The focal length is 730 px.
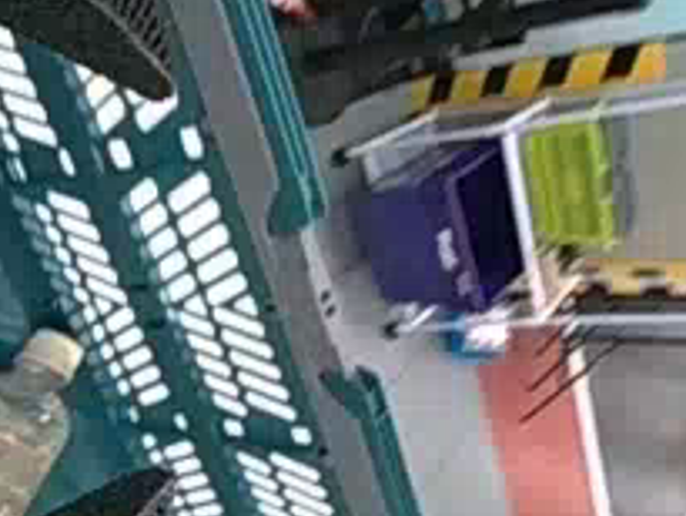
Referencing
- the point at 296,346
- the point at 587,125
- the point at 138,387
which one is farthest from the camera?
the point at 587,125

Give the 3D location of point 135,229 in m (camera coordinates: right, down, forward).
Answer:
(-0.110, -0.015, 0.418)

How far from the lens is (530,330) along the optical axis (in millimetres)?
2942

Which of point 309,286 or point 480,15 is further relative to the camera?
point 480,15

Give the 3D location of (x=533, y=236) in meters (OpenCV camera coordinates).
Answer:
(0.509, -0.059, 1.883)

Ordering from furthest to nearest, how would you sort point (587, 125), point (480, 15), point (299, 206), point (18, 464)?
point (587, 125) > point (480, 15) > point (18, 464) > point (299, 206)

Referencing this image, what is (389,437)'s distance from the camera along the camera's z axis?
15.10 inches

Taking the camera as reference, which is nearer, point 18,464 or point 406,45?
point 18,464

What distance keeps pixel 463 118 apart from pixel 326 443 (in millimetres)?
1855

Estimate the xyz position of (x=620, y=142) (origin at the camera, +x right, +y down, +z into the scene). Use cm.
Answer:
(73.4, -30.8, 183.8)

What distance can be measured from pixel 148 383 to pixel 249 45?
24.7 centimetres

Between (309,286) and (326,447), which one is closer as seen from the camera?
(309,286)

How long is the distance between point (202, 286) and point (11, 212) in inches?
6.00

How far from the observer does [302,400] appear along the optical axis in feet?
1.32

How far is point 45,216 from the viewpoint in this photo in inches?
18.27

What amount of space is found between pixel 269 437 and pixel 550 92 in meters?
1.78

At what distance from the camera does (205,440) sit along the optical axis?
1.545 feet

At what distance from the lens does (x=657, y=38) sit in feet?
6.03

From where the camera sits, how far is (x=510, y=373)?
9.839 ft

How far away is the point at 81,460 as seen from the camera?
0.52 metres

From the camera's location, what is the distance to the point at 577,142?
5.697 ft

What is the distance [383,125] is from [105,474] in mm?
1830

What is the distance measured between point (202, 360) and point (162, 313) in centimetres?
3.5
